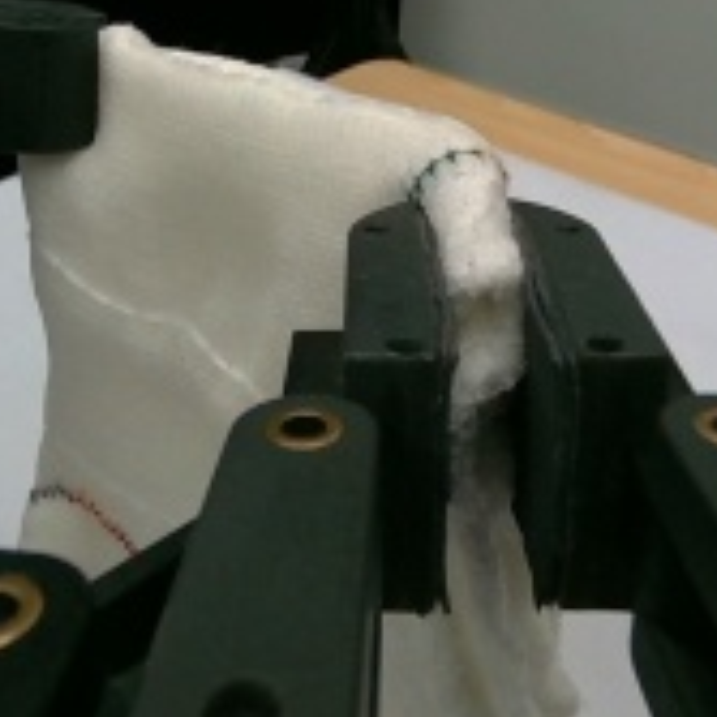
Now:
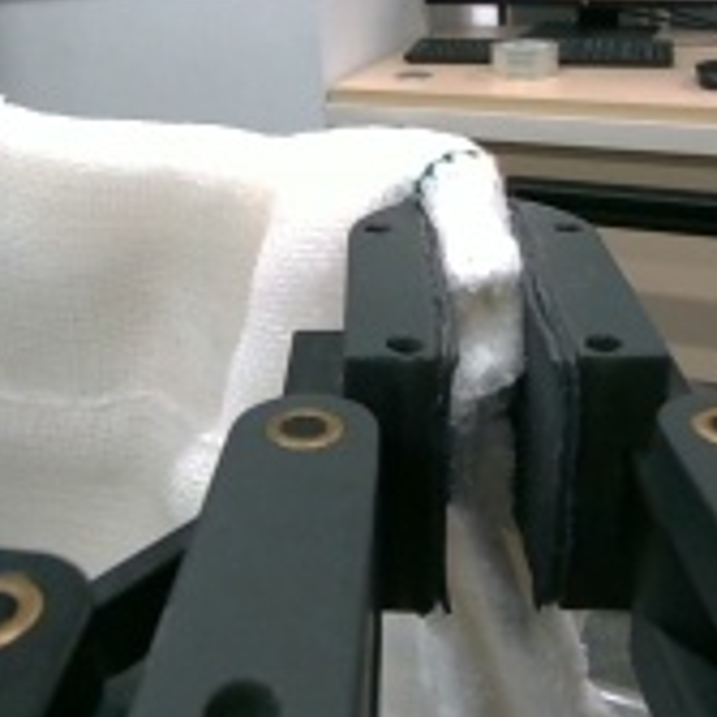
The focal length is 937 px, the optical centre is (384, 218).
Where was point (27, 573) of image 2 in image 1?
on the gripper
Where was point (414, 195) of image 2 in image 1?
moved
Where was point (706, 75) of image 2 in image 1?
out of view
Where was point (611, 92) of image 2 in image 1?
out of view
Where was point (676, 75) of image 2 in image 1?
out of view
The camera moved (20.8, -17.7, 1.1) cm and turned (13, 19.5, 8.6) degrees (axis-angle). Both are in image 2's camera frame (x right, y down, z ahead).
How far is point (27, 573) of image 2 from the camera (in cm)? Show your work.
Match in image 1: it moves with the camera, so can't triangulate
Depth by eye ≈ 5.7 cm
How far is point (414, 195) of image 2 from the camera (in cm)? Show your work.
Match in image 1: it moved, so can't triangulate
Depth by eye ≈ 11.7 cm
